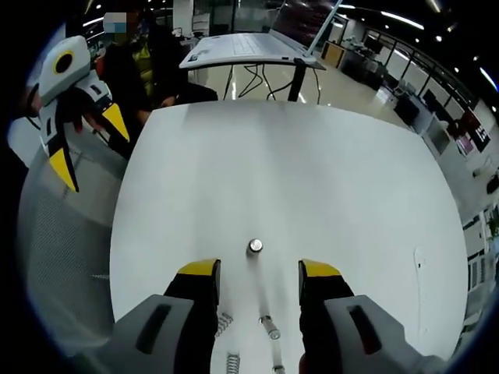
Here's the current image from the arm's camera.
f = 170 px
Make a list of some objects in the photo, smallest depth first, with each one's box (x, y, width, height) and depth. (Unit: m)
- metal cylinder: [260, 316, 21, 24], 0.126 m
- metal spring: [215, 312, 18, 25], 0.153 m
- metal cylinder: [246, 238, 17, 18], 0.153 m

